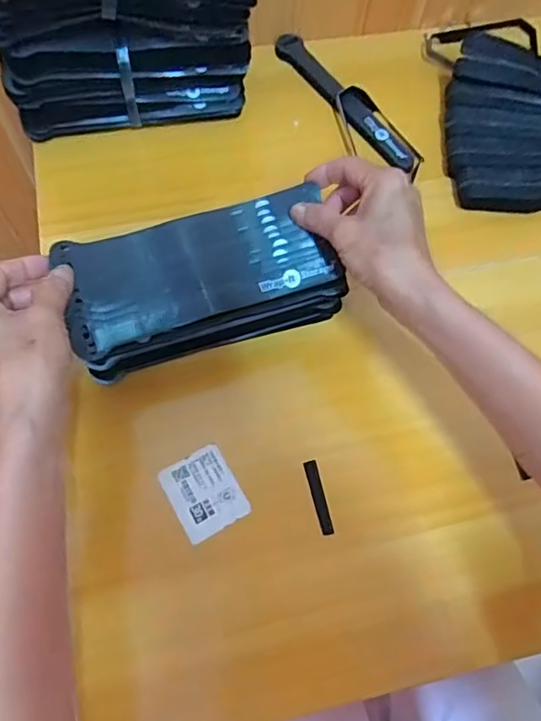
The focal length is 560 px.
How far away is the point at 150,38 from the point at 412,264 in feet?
0.986

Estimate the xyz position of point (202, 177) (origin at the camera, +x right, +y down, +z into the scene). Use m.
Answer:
(-0.067, -0.182, 0.553)

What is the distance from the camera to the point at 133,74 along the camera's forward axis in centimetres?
47.6

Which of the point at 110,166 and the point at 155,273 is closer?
the point at 155,273

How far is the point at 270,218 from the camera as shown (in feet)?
1.358

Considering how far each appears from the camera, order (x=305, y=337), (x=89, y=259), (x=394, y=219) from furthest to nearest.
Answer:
(x=305, y=337), (x=89, y=259), (x=394, y=219)

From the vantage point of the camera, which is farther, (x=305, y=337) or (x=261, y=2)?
(x=261, y=2)

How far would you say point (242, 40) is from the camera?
0.478m

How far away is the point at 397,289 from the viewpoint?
1.116 ft

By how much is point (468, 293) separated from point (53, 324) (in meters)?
0.413

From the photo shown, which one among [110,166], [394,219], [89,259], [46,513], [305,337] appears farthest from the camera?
[110,166]

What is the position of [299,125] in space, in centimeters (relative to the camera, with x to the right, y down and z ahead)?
(2.9, -23.2, 54.9)

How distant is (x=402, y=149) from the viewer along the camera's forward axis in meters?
0.528

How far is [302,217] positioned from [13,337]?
20.9cm

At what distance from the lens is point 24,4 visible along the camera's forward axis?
0.407 metres

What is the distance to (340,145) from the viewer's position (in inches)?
21.34

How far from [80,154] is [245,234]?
22.2 cm

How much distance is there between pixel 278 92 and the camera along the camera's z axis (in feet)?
1.827

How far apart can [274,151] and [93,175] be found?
0.176 m

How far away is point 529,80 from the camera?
54.9 centimetres

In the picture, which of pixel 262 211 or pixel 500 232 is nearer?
pixel 262 211

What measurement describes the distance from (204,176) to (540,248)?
0.333 m

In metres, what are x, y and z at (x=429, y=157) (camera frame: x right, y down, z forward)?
(0.166, -0.211, 0.580)
